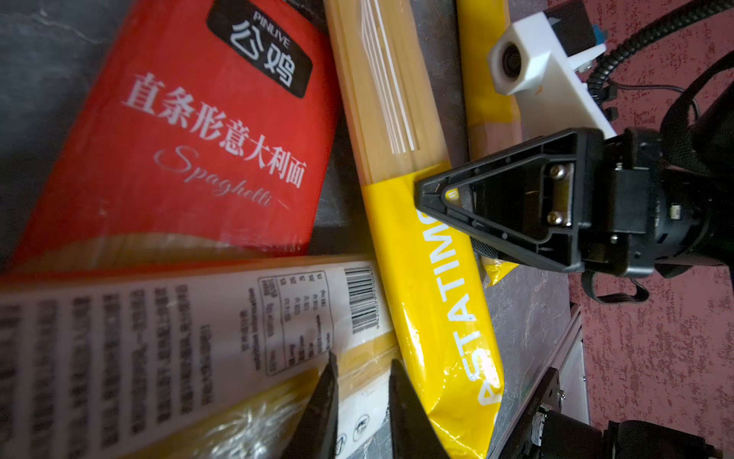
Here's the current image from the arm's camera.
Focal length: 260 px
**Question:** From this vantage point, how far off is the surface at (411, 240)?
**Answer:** Approximately 0.130 m.

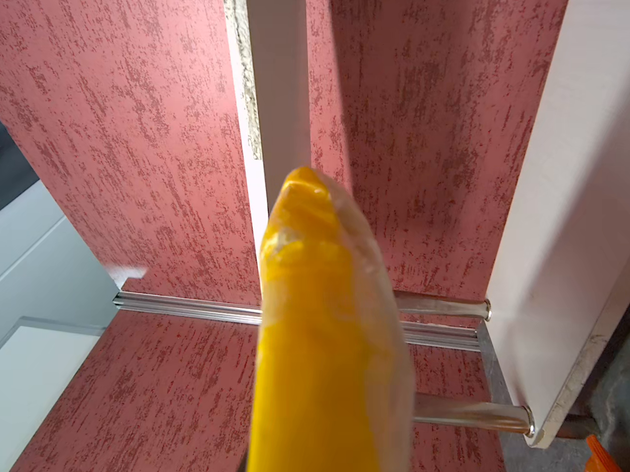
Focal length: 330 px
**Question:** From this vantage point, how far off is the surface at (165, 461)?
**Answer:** Approximately 0.673 m.

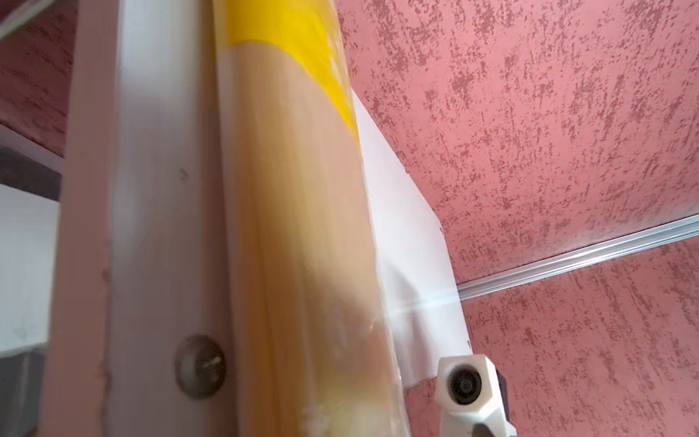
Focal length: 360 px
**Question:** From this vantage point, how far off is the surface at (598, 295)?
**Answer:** Approximately 0.793 m.

